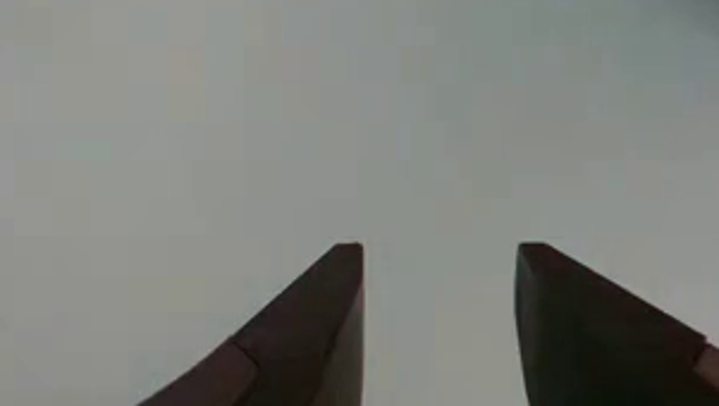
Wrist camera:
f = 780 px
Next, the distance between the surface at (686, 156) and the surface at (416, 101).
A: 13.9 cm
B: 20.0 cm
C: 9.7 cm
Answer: C
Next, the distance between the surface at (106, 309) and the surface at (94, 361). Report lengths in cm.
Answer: 1.0 cm
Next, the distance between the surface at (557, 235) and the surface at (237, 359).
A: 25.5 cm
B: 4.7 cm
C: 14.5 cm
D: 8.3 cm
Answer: C
